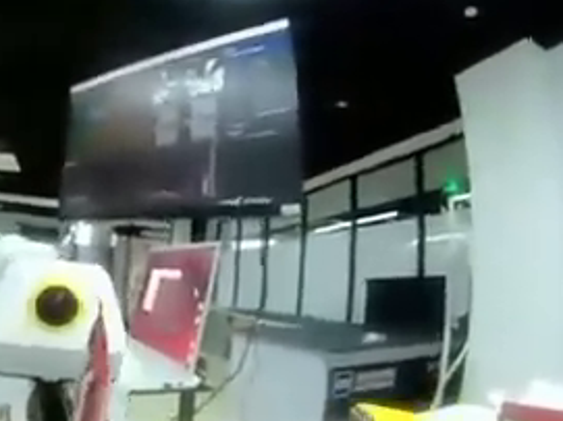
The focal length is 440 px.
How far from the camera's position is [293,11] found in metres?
2.41

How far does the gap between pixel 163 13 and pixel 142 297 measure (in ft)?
6.35

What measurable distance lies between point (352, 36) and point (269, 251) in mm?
3596

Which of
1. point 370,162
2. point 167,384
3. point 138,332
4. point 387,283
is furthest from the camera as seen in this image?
point 370,162

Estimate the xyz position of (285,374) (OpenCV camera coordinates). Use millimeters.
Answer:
(67, 946, 2468)

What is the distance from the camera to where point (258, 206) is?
735 millimetres

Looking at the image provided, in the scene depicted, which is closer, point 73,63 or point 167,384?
point 167,384

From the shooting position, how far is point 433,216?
383.7cm

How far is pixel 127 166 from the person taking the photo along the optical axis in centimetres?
87.2

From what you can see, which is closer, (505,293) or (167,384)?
(167,384)

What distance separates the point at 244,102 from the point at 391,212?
12.238 feet

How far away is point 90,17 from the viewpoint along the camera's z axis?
226.5cm

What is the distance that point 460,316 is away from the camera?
2.45 m

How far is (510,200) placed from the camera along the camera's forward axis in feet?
8.12

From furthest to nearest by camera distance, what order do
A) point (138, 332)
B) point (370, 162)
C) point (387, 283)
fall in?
point (370, 162) → point (387, 283) → point (138, 332)

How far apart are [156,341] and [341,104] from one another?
3023mm

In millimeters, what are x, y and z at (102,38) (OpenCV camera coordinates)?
(-1069, -1107, 2463)

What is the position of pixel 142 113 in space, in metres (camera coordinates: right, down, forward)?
(-0.285, -0.206, 0.873)

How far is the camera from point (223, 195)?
765mm

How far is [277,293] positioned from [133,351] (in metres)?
4.75

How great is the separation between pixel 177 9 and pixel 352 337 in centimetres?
229.3

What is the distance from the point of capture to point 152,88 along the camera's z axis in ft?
2.85

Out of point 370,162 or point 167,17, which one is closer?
point 167,17
